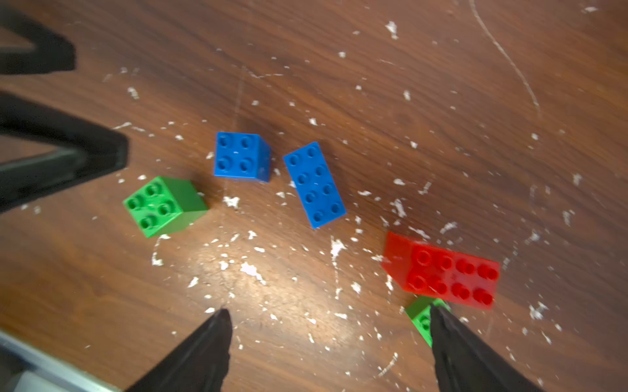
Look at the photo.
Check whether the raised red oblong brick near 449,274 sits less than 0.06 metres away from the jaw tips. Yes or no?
No.
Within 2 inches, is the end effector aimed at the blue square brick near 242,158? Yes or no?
No.
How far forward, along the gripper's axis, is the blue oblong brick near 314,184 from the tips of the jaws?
110 millimetres.
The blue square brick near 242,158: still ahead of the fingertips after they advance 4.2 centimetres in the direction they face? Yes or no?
Yes.
